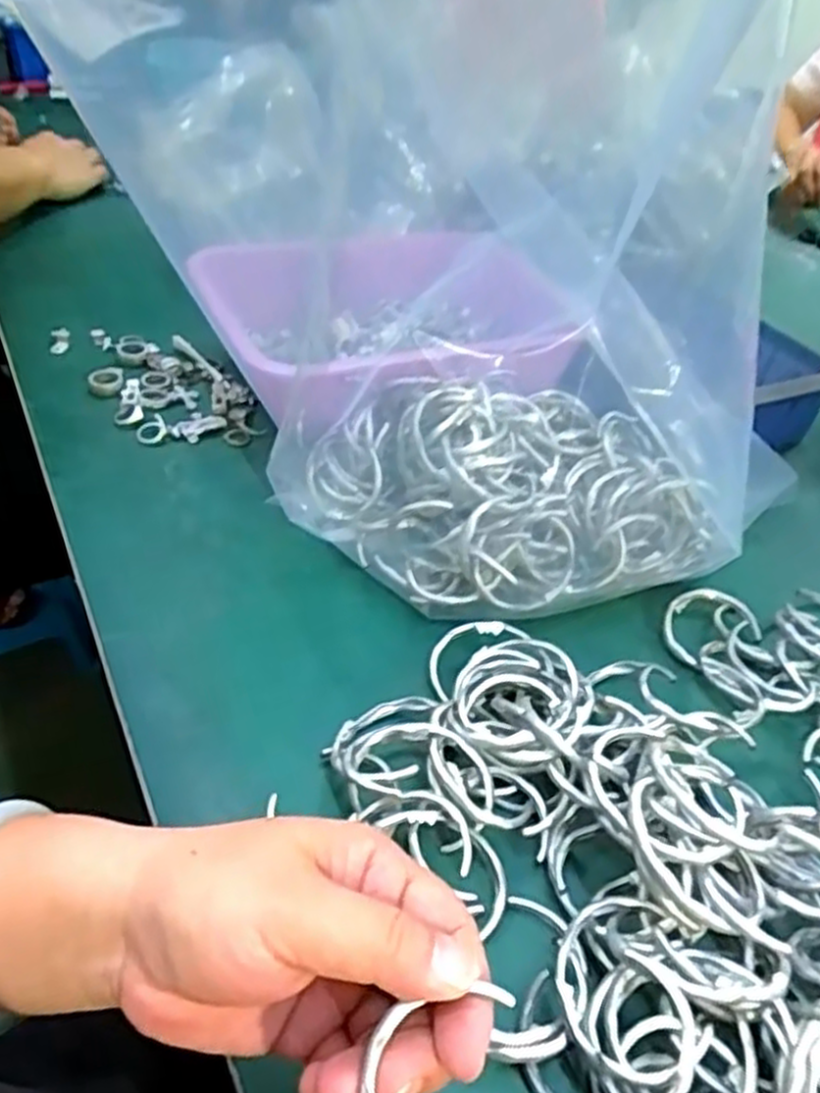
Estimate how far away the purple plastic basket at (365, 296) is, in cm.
65.2
